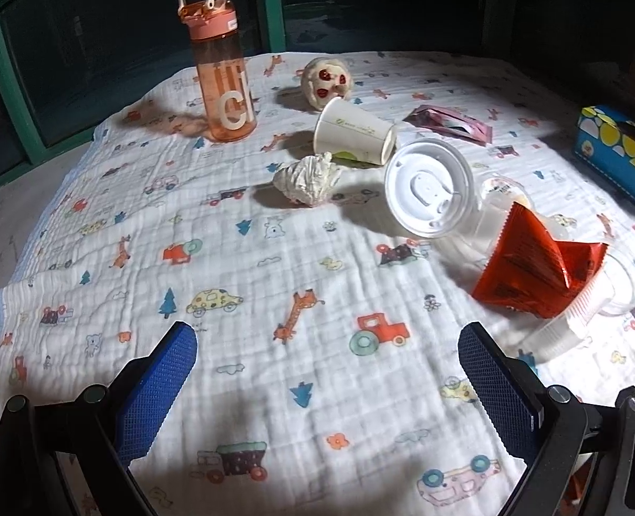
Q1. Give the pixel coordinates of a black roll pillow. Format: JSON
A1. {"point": null}

Q2. 40 cm — is the cartoon-print cloth near (273, 262) closer than that to the camera? Format: JSON
A2. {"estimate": true}

Q3. What depth does the camera see the surface at (254, 478) at in cm? No need to be exact. Format: JSON
A3. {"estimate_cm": 17}

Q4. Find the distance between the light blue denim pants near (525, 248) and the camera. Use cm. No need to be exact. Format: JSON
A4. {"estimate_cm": null}

